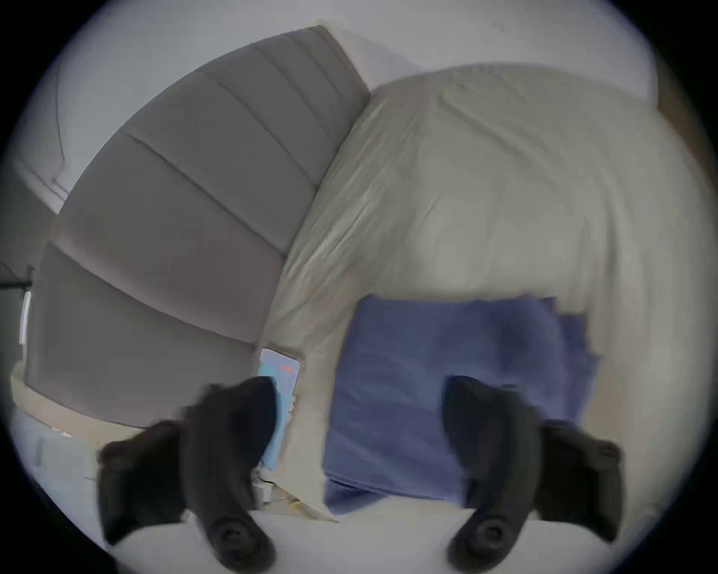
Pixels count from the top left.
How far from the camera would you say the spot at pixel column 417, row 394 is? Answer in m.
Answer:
0.173 metres
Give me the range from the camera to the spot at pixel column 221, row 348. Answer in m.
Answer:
0.247 metres
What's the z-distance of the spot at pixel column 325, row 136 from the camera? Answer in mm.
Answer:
421 millimetres
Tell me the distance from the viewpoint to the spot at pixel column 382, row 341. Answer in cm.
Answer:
20.1 centimetres
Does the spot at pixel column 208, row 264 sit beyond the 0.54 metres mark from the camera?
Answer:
no
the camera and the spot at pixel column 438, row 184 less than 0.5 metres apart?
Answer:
yes
